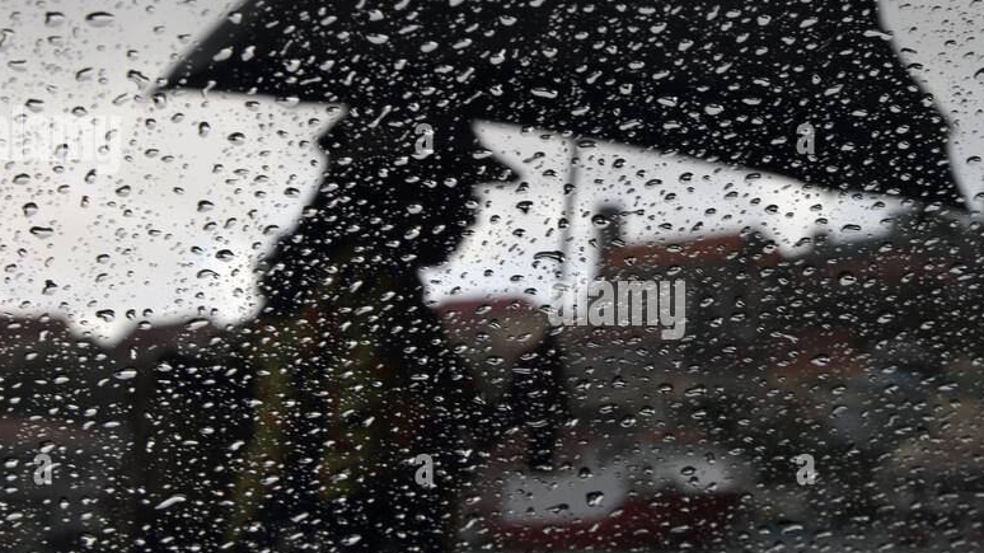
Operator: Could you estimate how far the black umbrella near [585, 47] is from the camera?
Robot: 1.52 m
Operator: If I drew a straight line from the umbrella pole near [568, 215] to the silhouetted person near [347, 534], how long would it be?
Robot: 0.49 m
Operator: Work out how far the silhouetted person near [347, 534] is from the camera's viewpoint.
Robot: 1.47 m
